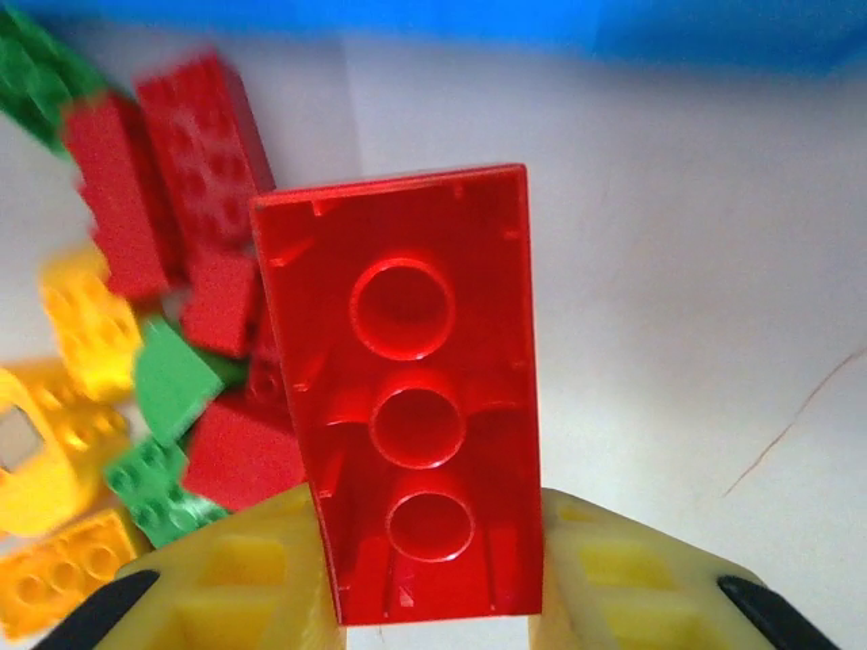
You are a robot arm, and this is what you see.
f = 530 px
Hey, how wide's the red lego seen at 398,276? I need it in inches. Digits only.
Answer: 1.3
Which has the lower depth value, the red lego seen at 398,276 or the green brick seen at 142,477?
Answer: red lego
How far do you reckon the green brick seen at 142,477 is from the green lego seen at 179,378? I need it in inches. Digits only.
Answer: 1.8
